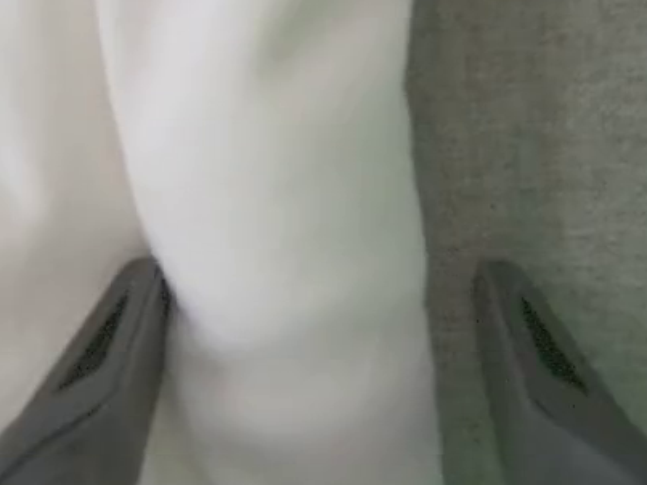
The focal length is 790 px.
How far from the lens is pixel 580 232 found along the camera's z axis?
0.307 feet

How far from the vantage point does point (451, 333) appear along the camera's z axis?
10.0 cm

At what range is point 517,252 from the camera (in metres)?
0.097

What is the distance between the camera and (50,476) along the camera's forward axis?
74 millimetres

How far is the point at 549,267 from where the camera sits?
0.312 ft

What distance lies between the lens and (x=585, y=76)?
9.4 cm
